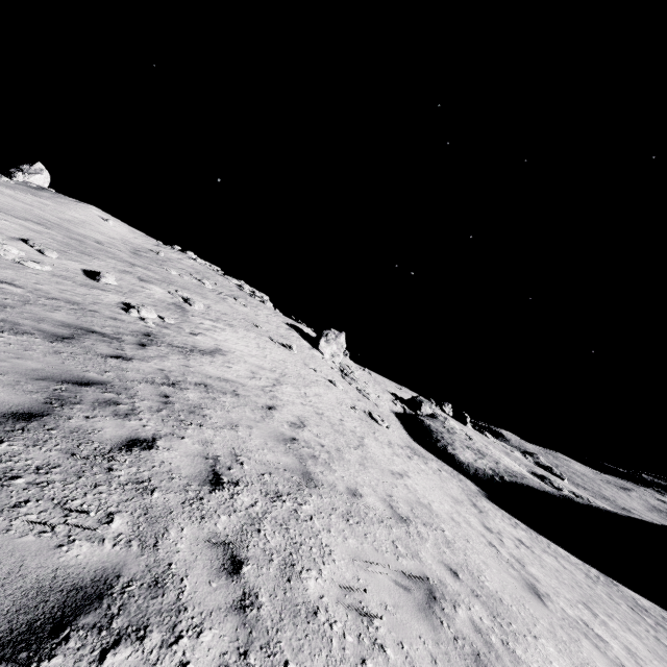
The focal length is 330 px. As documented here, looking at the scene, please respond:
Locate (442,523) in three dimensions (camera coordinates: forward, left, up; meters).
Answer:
(7.79, -2.54, -4.44)

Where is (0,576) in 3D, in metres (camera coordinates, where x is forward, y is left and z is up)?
(2.02, 2.02, -1.48)

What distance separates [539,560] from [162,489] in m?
12.2

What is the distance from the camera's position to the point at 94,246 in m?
20.2

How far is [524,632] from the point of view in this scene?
15.5ft

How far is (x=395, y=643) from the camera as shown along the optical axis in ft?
10.2

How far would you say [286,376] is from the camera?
1722 centimetres

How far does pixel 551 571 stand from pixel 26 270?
18863mm

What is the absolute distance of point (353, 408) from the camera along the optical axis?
2097 cm

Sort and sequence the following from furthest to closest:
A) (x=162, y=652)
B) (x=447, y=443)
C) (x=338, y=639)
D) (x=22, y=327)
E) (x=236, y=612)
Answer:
(x=447, y=443)
(x=22, y=327)
(x=338, y=639)
(x=236, y=612)
(x=162, y=652)

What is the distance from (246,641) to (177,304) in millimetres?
17850

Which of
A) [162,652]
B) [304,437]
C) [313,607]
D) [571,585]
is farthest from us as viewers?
[571,585]

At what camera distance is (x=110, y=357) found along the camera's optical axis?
7.14m

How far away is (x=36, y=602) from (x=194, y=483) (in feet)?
6.38

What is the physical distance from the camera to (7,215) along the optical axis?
1552 centimetres

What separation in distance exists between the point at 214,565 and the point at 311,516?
6.50 ft

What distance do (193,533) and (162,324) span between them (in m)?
11.8

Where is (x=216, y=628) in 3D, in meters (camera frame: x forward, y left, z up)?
(2.34, 0.82, -2.08)

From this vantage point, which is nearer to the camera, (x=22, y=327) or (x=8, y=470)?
(x=8, y=470)

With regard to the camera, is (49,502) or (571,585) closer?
(49,502)

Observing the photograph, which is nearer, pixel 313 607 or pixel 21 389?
pixel 313 607

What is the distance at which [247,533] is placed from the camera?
11.6ft

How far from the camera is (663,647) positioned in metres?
8.67
